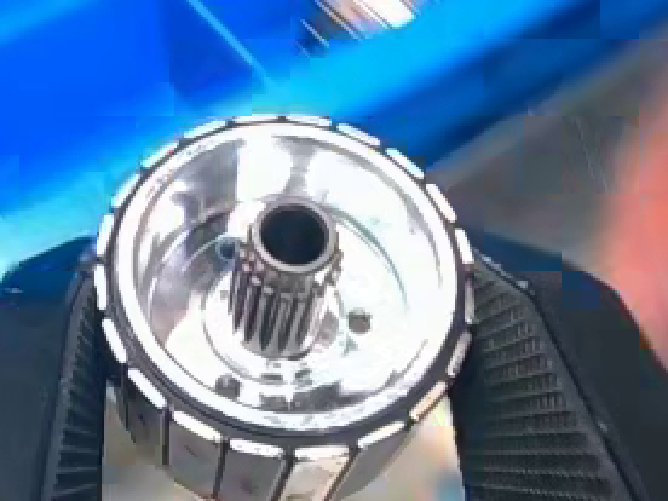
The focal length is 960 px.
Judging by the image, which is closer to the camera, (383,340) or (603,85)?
(383,340)

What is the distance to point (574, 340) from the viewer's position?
0.259 ft

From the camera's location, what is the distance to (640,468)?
6.8 cm

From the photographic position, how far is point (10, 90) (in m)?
0.18

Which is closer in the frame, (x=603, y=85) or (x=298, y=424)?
(x=298, y=424)

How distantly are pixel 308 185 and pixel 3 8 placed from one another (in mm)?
156

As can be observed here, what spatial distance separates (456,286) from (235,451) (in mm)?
25

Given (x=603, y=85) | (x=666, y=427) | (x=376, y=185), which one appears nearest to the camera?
(x=666, y=427)

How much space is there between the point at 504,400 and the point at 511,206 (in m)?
0.10

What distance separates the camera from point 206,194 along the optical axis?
0.307ft

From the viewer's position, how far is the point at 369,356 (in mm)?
87

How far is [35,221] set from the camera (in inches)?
5.22

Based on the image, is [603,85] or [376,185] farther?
[603,85]

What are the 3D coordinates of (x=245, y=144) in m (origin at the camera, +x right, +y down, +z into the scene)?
(-0.009, -0.011, 0.095)

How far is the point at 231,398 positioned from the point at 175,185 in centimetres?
2.2

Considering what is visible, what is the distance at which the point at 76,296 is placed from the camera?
81 millimetres

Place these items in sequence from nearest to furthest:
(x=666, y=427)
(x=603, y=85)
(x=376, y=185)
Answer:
(x=666, y=427)
(x=376, y=185)
(x=603, y=85)

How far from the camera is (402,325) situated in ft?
0.29

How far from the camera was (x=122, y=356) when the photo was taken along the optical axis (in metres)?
0.08

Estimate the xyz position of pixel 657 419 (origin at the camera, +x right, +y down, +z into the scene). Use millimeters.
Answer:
(22, 12, 73)

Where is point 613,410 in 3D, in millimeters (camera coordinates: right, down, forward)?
(19, 11, 72)

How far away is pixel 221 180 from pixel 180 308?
0.54 inches
